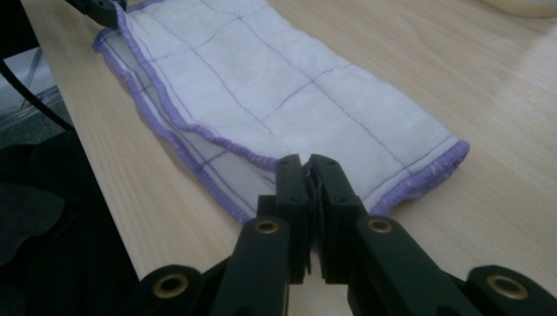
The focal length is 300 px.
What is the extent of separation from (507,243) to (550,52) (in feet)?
0.508

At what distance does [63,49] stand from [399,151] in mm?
288

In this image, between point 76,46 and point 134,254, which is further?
point 76,46

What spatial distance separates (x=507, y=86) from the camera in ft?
0.630

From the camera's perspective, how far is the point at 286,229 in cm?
6.8

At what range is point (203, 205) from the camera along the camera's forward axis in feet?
0.538

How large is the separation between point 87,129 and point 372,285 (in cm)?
21.3

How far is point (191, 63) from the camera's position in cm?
21.2

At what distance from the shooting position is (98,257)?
9.68 inches

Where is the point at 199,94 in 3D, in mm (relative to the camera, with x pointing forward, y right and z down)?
(195, -52, -42)

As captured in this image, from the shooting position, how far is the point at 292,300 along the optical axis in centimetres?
13.4

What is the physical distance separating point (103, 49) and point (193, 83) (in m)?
0.108

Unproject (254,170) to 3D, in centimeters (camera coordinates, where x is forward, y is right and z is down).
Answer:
(16.0, -1.3, 0.7)

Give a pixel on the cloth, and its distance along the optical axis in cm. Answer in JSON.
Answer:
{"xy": [289, 91], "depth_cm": 18.8}

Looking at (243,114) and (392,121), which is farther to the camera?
(243,114)

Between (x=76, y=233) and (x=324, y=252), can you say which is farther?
(x=76, y=233)

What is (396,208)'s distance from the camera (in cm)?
15.4

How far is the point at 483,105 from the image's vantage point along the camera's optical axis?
7.30 inches
